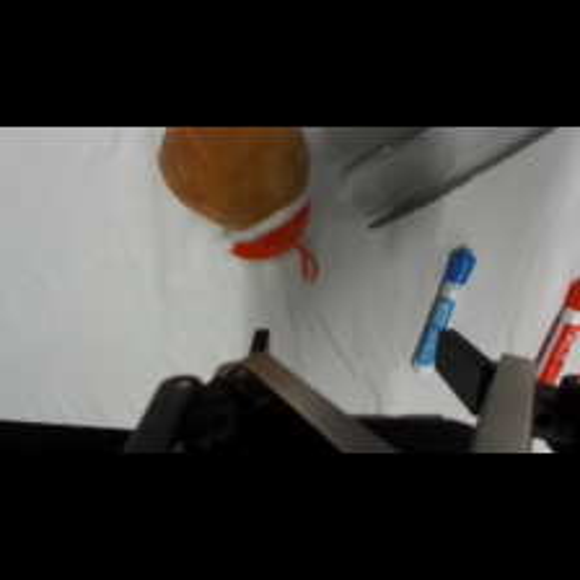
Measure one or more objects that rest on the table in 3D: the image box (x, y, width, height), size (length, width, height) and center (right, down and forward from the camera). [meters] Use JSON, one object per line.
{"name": "brown plush toy", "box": [161, 127, 157, 155], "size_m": [0.117, 0.095, 0.078], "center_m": [-0.032, -0.057, 0.241]}

